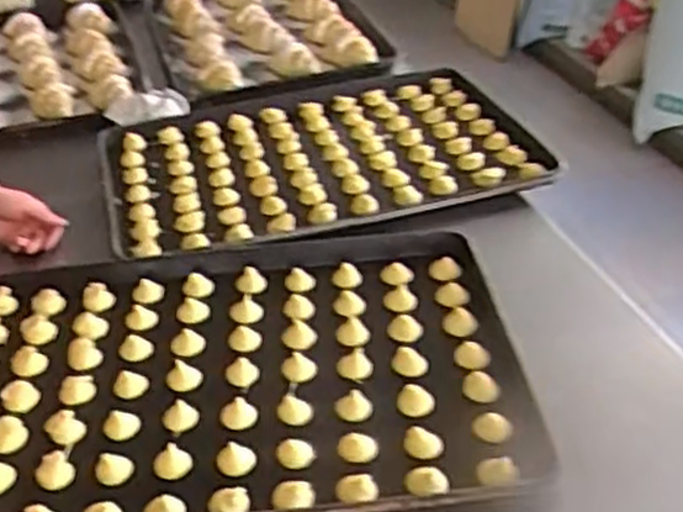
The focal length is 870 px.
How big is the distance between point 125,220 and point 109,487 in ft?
1.574

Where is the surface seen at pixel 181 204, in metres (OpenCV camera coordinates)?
(-0.222, -0.072, 1.205)

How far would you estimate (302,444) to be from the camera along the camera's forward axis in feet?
2.663

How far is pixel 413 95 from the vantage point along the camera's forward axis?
4.780 ft

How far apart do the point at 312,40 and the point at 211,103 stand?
1.172ft

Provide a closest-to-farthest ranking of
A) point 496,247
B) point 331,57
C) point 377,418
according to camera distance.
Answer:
1. point 377,418
2. point 496,247
3. point 331,57

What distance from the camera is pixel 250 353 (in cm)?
92.5

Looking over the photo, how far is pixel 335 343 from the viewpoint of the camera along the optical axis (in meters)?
0.934

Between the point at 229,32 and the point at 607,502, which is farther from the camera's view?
the point at 229,32

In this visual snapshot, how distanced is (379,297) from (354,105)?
0.520 m

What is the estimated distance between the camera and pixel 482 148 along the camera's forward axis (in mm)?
1282

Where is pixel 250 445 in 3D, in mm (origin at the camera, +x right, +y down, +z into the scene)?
(-85, 178, 809)

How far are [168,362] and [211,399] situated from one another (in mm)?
80

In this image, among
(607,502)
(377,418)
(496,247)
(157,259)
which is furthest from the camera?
(496,247)

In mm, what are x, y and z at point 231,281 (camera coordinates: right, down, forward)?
(-131, 31, 1028)

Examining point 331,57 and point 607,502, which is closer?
point 607,502

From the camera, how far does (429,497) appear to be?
0.733 meters

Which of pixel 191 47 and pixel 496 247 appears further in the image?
pixel 191 47

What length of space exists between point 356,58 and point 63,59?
60.0cm

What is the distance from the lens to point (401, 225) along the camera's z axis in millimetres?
1095

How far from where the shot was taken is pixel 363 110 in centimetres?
142.9

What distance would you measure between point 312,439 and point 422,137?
64.5cm

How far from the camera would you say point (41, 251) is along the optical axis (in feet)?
3.689
